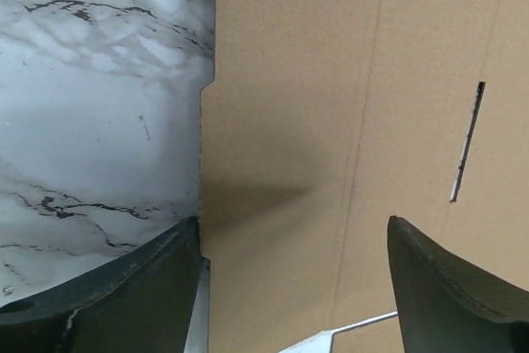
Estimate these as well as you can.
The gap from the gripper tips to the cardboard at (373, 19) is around 8 centimeters.
